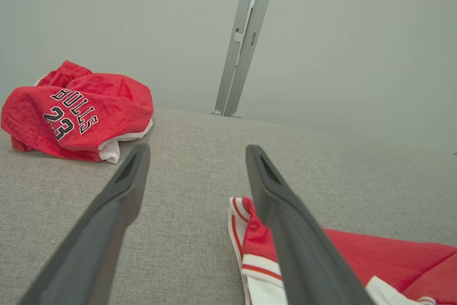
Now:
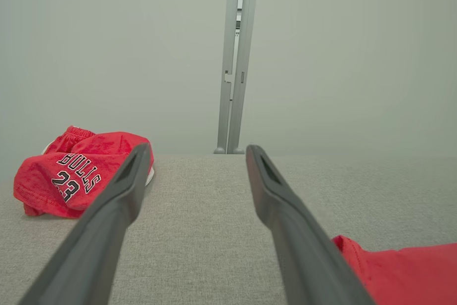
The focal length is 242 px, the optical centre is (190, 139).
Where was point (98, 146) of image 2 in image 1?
[96, 86]
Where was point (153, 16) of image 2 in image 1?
out of view
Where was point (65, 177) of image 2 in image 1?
[58, 113]
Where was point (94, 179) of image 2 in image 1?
[91, 121]
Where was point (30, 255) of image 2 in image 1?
[17, 190]
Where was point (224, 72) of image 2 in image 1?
[234, 29]
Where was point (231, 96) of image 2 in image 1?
[237, 60]
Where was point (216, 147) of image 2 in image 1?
[214, 109]
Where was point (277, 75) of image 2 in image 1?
[289, 42]
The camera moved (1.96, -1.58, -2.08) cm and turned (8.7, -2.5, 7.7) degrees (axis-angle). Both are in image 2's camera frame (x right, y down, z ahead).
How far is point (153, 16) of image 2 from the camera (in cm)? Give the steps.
Match in image 1: out of view, so can't triangulate
Estimated depth ≈ 69.3 cm
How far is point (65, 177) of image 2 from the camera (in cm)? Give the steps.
Match in image 1: (58, 113)
Lens distortion: small
Without the rotation = (58, 113) rotated by (-8.7, 2.5, -7.7) degrees = (71, 167)
Disparity in y = 167 - 177 = -10 px
Pixels from centre = 167 - 139 = 28 px
Depth = (focal length * move down - pixels from centre * move ahead) / disparity = (242 * (-1.58) - 28 * (-2.08)) / (-10) = (-382.36 - (-58.24)) / (-10) = -324.12 / (-10) = 32.4 cm
